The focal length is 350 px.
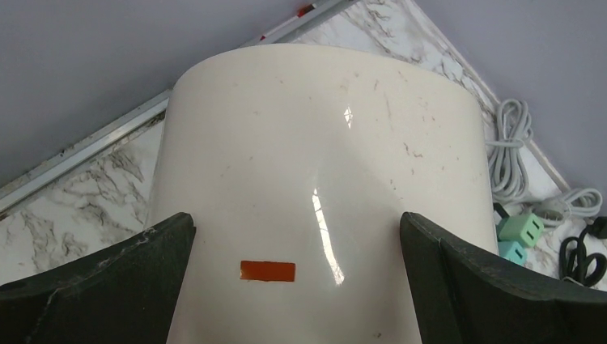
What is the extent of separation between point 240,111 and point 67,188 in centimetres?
27.2

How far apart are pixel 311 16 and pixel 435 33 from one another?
0.20m

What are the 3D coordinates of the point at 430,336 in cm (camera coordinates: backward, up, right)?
(-11.2, -5.4, 4.2)

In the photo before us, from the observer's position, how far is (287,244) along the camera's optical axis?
141mm

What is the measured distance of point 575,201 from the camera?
537mm

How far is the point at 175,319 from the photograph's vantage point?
0.469ft

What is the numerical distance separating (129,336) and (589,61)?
57.8cm

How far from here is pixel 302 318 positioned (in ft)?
0.45

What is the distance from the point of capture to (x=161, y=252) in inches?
4.62

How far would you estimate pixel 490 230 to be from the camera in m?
0.18

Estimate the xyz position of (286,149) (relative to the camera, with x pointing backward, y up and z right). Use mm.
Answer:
(-148, 10, -7)

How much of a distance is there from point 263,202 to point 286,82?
54mm

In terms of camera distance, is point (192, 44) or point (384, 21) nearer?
point (192, 44)

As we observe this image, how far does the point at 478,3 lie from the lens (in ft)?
1.63

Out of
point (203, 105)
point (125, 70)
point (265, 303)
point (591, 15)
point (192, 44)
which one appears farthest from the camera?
point (591, 15)

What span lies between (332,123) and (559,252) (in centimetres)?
54.8

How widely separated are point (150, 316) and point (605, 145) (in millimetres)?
624

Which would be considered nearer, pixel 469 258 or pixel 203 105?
pixel 469 258

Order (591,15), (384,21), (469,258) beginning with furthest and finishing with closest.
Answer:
(384,21), (591,15), (469,258)

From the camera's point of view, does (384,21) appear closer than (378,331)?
No

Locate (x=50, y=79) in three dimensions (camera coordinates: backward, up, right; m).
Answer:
(-0.278, 0.072, -0.197)

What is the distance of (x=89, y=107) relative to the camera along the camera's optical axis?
0.34m

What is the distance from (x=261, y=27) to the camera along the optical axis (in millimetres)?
461
